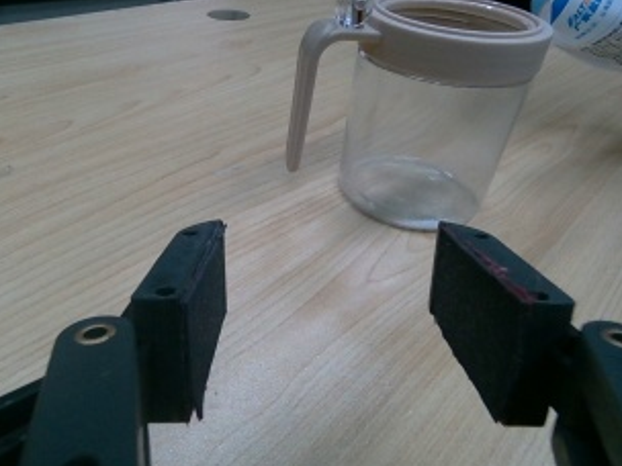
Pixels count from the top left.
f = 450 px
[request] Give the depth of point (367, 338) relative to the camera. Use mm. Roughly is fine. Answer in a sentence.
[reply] Looking through the camera, point (367, 338) is about 171 mm away.
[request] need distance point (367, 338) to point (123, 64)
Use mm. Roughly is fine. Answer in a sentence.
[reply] A string stretched from point (367, 338) to point (123, 64) would measure 322 mm.
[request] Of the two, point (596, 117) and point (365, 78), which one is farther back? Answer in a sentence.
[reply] Between point (596, 117) and point (365, 78), the greater distance from the camera belongs to point (596, 117).
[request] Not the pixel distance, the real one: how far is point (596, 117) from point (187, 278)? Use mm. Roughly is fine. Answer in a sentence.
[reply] The actual distance between point (596, 117) and point (187, 278) is close to 390 mm.
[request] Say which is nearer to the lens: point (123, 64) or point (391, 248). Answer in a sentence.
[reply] Of point (123, 64) and point (391, 248), the one in front from the camera's view is point (391, 248).
